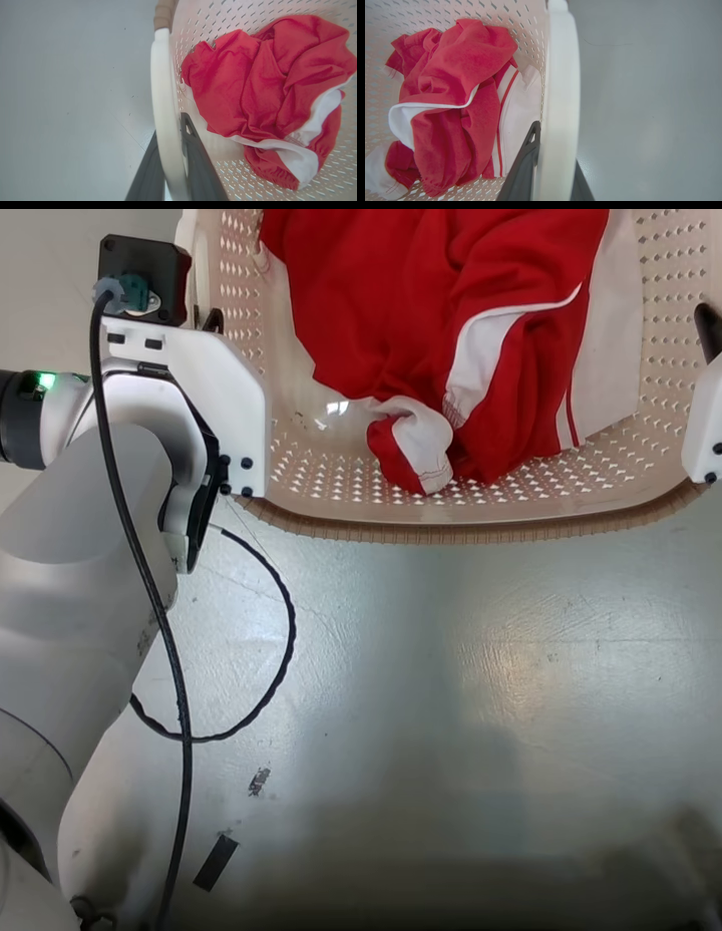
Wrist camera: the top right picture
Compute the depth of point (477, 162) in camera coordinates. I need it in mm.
approx. 152 mm
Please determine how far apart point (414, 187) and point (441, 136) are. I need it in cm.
approx. 9.9 cm
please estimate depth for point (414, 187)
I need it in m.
approx. 0.159 m
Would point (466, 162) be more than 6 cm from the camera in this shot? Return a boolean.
true
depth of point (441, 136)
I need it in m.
approx. 0.126 m
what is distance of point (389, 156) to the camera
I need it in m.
approx. 0.140 m
